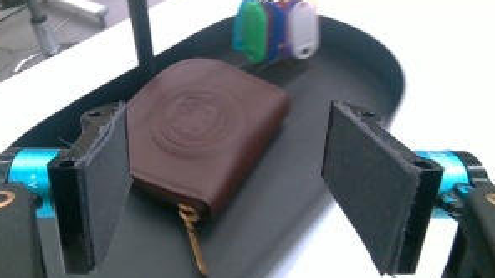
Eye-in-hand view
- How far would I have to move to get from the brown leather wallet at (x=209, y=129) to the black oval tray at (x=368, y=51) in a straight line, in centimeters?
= 14.6
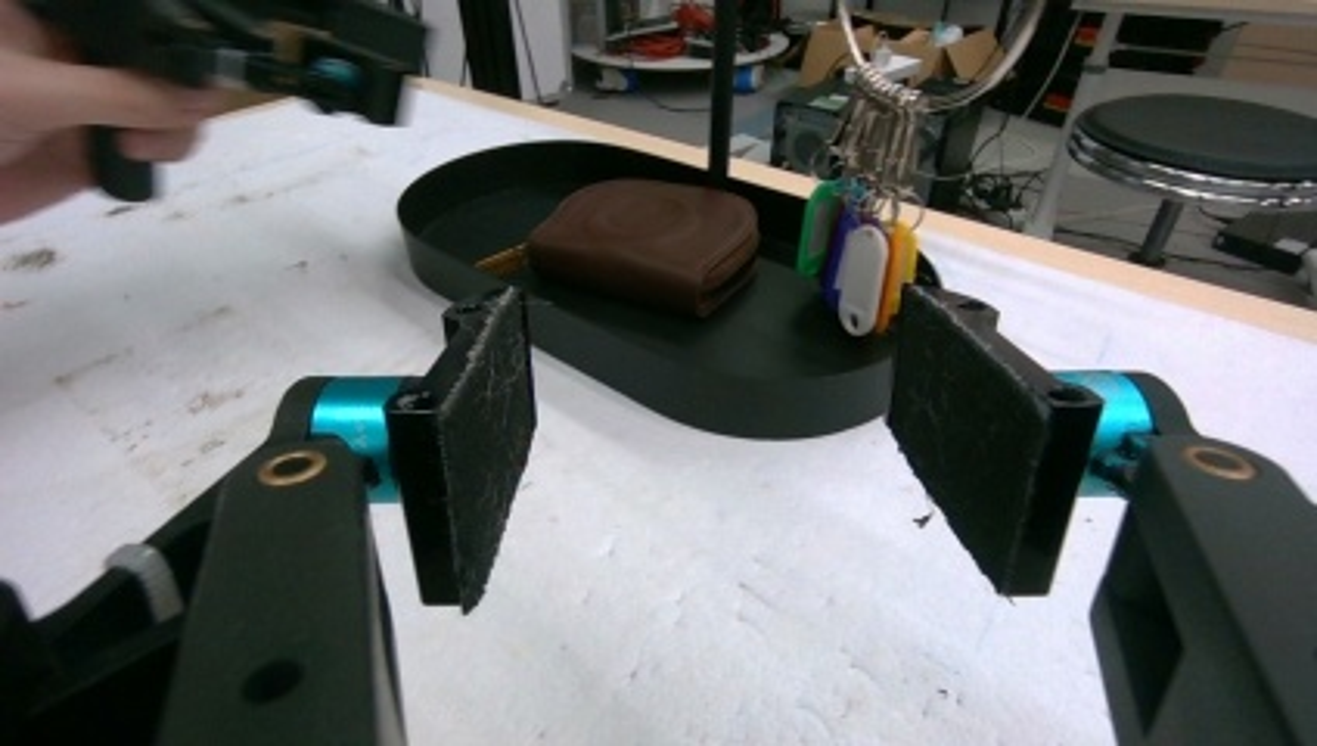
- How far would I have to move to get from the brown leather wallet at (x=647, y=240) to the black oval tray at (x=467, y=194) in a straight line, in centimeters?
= 15.8
